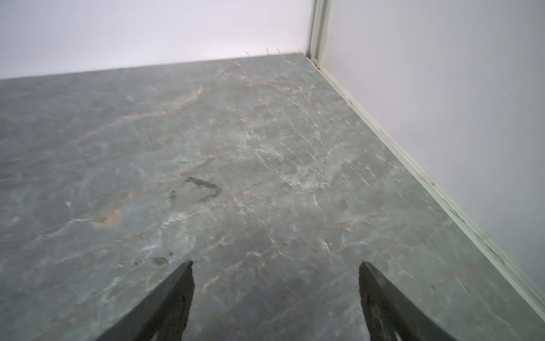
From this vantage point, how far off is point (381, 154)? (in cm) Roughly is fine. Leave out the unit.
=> 23
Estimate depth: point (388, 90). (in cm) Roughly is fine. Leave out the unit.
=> 30
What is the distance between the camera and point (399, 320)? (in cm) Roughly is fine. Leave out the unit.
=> 6
